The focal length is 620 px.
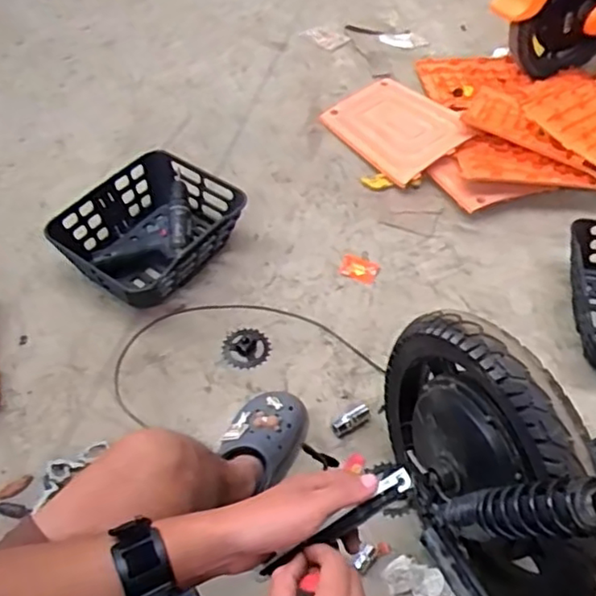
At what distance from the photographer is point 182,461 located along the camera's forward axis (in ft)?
1.767

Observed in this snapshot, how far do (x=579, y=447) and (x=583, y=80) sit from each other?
1265mm

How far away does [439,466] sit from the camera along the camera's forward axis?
78.8 centimetres

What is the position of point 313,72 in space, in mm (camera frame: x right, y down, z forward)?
(42, -608, 1673)

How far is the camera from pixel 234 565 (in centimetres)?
47.9

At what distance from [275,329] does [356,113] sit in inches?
26.01

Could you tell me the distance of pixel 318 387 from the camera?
1.090 m

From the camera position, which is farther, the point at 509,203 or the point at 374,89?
the point at 374,89

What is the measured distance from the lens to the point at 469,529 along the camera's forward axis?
616 millimetres

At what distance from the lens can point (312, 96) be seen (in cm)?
162.9

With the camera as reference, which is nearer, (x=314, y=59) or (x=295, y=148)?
(x=295, y=148)

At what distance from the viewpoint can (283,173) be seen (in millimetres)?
1467

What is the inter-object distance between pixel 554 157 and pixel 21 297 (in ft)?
3.846

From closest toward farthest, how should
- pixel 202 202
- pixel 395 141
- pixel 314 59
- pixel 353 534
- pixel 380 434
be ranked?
pixel 353 534
pixel 380 434
pixel 202 202
pixel 395 141
pixel 314 59

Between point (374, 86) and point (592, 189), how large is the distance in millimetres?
593

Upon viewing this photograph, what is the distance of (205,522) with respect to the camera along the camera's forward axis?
0.462 meters

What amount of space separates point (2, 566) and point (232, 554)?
0.162 metres

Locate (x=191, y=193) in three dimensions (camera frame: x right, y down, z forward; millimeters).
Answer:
(-224, -219, 1300)

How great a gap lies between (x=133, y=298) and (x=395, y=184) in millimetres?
662

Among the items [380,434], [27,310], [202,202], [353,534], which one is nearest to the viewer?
[353,534]

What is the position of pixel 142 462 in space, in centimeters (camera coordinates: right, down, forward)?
(-13.1, 13.9, 52.2)

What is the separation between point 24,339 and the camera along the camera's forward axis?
113.7cm

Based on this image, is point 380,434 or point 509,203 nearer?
point 380,434
